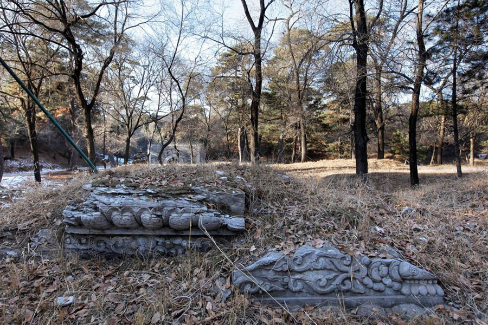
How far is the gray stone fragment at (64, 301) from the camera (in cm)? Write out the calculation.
Opposite edges: (55, 302), (74, 299)
True span ≈ 20.1 cm
Apparent span = √((74 - 55)² + (302 - 299)²) = 19 px
Focal length ≈ 240 px
Depth = focal length · true span / apparent span = 240 · 20.1 / 19 = 253.9 cm
